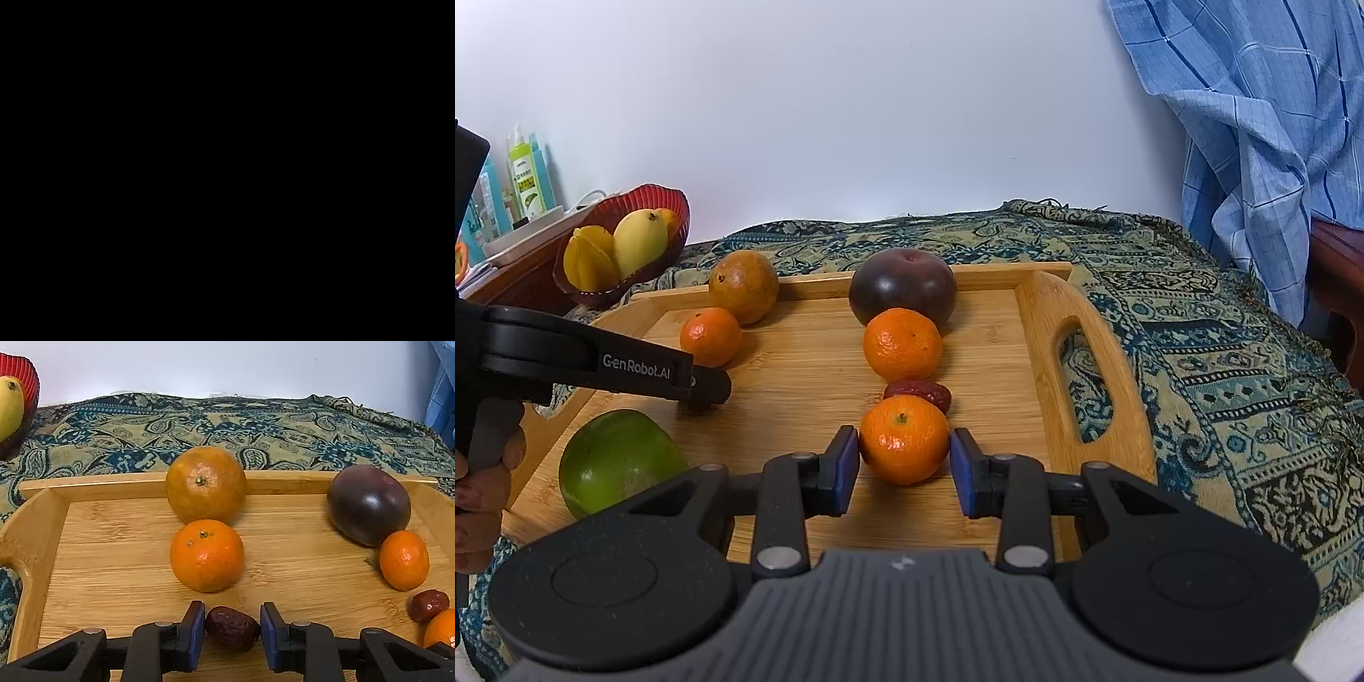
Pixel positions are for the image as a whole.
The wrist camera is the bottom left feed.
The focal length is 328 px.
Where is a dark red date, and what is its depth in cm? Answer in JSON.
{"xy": [232, 629], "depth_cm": 15.6}
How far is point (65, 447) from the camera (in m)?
0.284
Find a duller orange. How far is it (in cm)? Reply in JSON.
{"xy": [206, 484], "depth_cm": 19.7}
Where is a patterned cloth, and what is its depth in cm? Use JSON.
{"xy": [280, 434], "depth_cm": 37.8}
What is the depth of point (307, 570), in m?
0.209
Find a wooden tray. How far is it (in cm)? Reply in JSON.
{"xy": [114, 556], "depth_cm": 20.0}
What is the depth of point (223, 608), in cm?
16.6
